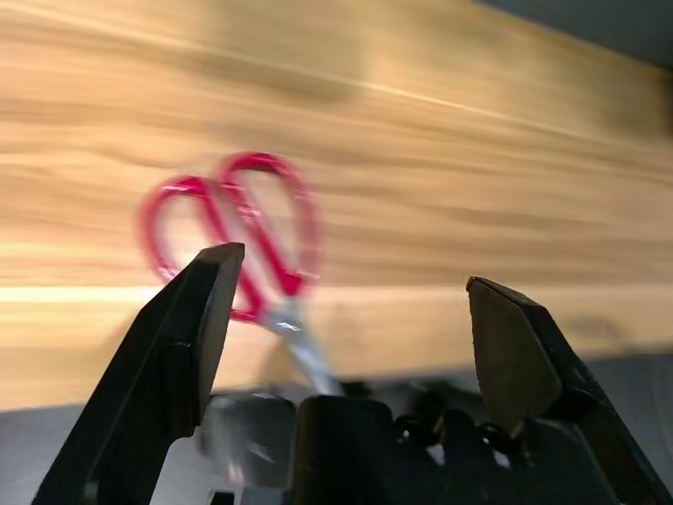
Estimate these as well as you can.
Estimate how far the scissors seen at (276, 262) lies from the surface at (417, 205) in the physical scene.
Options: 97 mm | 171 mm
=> 97 mm
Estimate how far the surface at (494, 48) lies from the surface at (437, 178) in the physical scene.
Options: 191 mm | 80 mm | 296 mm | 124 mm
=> 124 mm
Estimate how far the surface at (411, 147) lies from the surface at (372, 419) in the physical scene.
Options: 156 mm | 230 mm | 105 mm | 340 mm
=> 230 mm
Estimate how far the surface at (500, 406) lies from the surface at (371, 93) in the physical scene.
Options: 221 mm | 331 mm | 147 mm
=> 221 mm
